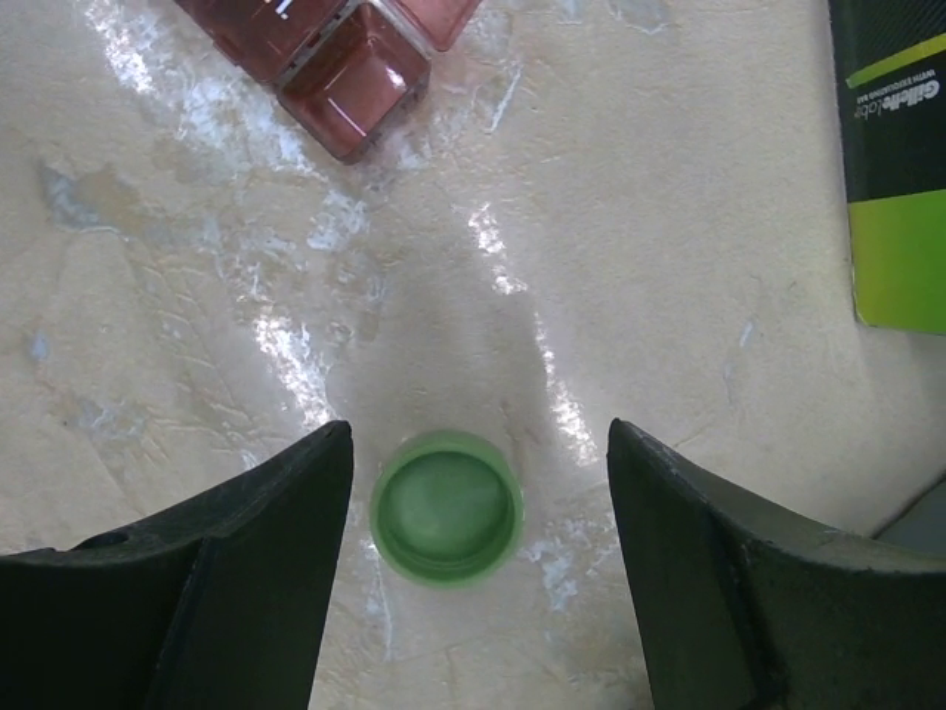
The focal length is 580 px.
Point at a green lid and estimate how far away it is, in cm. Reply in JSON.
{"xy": [448, 496], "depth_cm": 20.0}
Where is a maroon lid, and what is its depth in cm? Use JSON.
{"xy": [260, 33], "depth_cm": 15.5}
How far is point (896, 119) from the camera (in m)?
0.168
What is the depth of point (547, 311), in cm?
19.7
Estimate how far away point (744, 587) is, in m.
0.072
